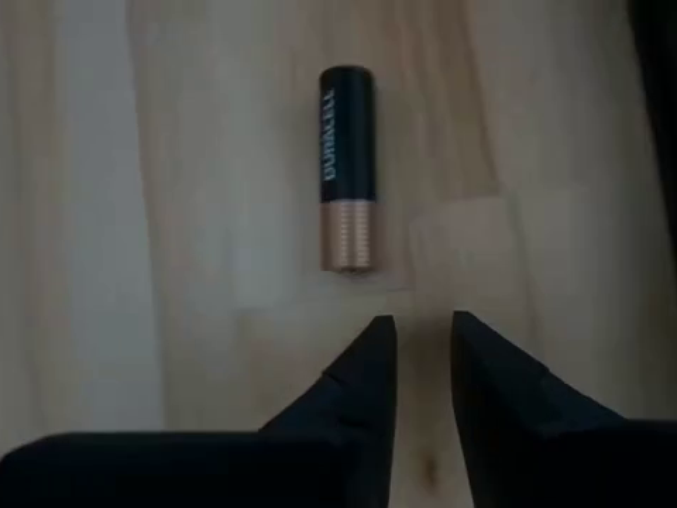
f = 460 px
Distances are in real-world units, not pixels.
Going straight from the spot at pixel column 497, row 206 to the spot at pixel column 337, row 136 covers 4.3 centimetres.
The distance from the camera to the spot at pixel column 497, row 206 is 11.2 centimetres.
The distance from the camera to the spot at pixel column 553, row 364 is 10.6 centimetres.
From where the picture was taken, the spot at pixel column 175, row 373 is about 12.1 centimetres away.
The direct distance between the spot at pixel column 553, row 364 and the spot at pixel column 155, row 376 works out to 10.0 centimetres.
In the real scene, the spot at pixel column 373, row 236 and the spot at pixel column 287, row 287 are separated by 2.6 centimetres, point to point.
